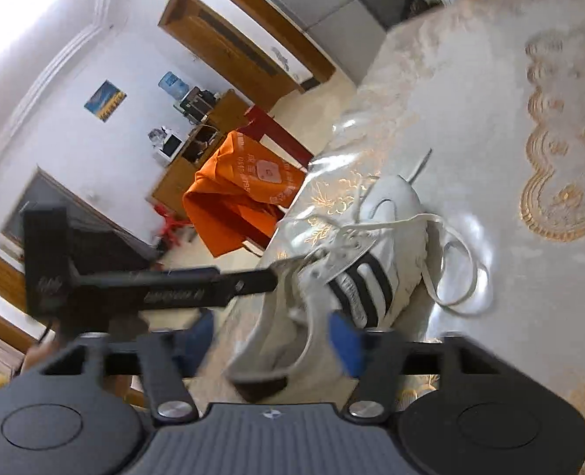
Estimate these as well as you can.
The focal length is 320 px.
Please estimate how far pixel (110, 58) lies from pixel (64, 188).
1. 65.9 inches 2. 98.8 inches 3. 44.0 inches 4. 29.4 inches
1
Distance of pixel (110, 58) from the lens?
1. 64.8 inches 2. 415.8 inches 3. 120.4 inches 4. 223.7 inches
3
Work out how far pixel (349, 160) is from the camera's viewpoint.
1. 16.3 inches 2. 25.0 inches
1
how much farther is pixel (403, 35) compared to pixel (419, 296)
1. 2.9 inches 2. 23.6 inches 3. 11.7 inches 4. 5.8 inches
3
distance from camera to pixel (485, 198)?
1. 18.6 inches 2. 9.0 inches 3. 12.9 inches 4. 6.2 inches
2
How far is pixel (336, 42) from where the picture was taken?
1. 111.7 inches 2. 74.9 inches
2
